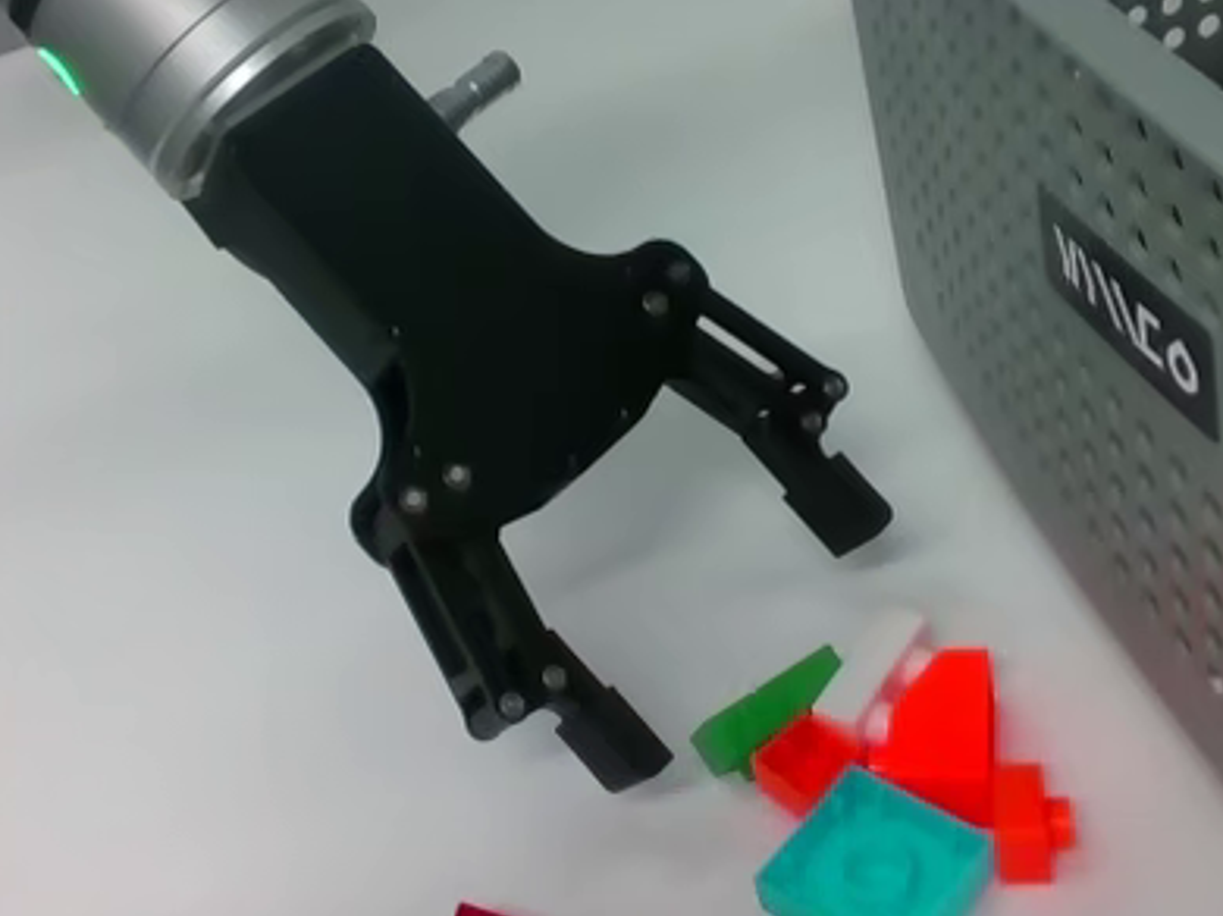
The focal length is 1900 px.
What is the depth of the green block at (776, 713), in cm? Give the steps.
Actual size ≈ 3.1 cm
Edges: (706, 760), (832, 677)
Size in pixels = sqrt((832 - 706)^2 + (760 - 677)^2) = 151 px
Distance = focal length * actual size / size in pixels = 1900 * 3.1 / 151 = 39.0 cm
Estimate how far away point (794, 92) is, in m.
0.586
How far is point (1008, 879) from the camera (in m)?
0.351
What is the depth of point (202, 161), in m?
0.349
